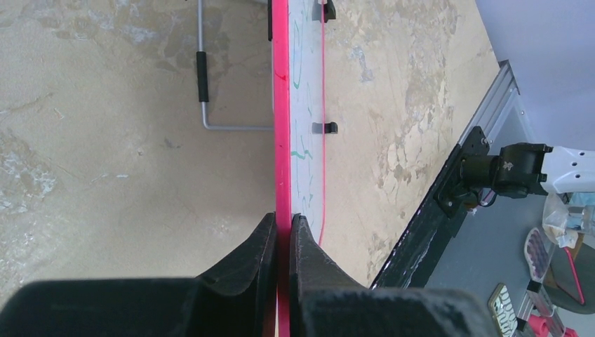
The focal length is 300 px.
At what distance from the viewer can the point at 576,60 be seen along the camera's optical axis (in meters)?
0.606

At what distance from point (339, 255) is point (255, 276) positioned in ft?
1.274

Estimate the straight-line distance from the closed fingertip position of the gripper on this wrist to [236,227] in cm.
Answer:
22.3

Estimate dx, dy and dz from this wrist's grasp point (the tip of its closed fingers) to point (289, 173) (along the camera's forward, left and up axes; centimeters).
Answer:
(-2.6, -0.3, 2.3)

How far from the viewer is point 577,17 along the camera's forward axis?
21.85 inches

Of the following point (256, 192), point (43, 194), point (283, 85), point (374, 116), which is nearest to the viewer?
point (283, 85)

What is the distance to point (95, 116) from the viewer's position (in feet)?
0.905

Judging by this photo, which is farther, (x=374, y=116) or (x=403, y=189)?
(x=403, y=189)

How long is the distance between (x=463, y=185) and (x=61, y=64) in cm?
62.7

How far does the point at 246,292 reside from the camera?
6.1 cm

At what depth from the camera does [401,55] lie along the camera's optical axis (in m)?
0.499

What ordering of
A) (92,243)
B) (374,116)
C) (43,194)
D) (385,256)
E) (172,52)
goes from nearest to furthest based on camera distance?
1. (43,194)
2. (92,243)
3. (172,52)
4. (374,116)
5. (385,256)

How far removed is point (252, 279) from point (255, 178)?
29.6cm

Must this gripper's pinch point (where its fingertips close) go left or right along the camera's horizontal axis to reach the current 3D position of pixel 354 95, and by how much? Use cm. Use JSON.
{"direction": "right", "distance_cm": 8.6}

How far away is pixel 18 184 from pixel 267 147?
0.234 meters

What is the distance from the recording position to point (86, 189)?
0.901ft

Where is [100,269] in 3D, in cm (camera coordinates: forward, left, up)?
(28.3, 19.2, -9.3)

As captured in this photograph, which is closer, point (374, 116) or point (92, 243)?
point (92, 243)

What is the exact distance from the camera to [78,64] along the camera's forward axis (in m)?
0.267

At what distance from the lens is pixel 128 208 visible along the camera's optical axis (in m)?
0.293

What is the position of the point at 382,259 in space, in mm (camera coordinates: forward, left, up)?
(499, -132, -146)

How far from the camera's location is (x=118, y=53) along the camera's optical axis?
28.3 centimetres

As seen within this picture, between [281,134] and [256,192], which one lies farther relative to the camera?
[256,192]

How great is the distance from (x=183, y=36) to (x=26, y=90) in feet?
0.473

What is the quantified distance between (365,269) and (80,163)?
40.0cm

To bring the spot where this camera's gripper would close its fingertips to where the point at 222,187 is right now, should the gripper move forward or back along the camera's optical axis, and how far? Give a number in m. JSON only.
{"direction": "forward", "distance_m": 0.196}

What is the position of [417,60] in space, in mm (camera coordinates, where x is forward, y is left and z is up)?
(522, -201, 192)
